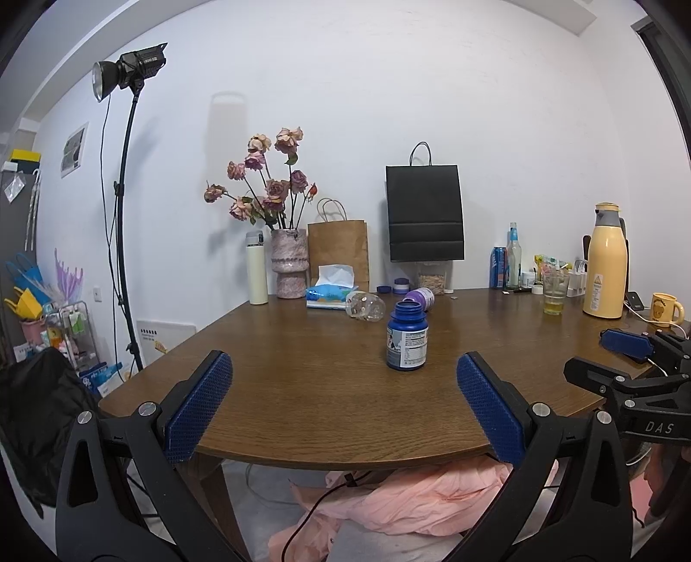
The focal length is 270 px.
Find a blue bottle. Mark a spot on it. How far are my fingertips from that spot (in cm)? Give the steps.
Where the fingertips would meet: pixel (342, 344), depth ≈ 13.1 cm
Blue bottle: pixel (406, 338), depth ≈ 37.0 cm
Ahead = object depth - fingertip depth = 37.0 - 13.1 = 23.9 cm
Right of the fingertips ≈ 9.2 cm
Down from the fingertips ≈ 5.6 cm
Straight-line distance = √(ahead² + right² + down²) = √(23.9² + 9.2² + 5.6²) = 26.2 cm
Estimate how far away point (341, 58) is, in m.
0.855
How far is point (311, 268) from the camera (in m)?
0.945
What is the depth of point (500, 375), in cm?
32.4
